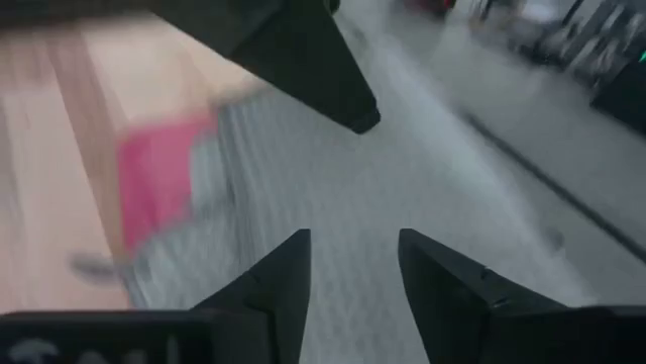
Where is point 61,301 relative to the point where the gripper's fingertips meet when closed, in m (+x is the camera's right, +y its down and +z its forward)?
(-0.174, 0.055, 0.093)

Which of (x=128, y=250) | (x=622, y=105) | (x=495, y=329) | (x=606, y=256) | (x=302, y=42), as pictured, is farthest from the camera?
(x=622, y=105)

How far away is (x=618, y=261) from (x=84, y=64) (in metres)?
1.869

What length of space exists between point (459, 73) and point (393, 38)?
550 millimetres

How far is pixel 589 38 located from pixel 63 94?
312.7 cm

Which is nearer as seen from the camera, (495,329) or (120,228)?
(495,329)

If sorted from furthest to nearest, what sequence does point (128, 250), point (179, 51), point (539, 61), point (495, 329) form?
point (539, 61)
point (179, 51)
point (128, 250)
point (495, 329)

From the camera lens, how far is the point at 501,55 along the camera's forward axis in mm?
2444

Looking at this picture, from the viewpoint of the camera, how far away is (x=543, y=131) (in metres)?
1.891

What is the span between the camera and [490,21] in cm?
276.0

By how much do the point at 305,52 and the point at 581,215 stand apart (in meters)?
1.871

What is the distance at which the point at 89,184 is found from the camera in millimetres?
258

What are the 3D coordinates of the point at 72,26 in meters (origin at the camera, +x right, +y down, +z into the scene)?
(-0.299, -0.187, 0.388)

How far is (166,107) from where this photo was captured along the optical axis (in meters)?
0.326

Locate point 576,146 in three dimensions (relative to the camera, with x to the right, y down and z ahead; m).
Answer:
(1.438, -0.215, 1.846)

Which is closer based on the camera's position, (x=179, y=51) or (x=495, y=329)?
(x=495, y=329)

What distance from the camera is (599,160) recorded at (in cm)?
178.9

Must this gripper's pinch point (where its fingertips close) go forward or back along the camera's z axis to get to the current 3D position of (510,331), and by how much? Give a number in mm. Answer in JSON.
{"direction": "back", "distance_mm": 56}

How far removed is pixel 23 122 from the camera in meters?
0.289

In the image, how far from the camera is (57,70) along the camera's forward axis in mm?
340

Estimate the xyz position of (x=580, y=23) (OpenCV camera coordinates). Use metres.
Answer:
(1.987, -1.234, 2.510)

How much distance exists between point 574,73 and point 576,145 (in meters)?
0.917

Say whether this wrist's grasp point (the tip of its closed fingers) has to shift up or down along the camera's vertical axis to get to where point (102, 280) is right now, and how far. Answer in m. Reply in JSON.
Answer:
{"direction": "down", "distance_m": 0.045}

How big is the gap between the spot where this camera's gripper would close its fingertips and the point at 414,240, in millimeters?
21

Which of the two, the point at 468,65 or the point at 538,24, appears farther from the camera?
the point at 538,24

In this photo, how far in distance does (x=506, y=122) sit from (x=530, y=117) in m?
0.205

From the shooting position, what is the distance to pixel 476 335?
0.205 ft
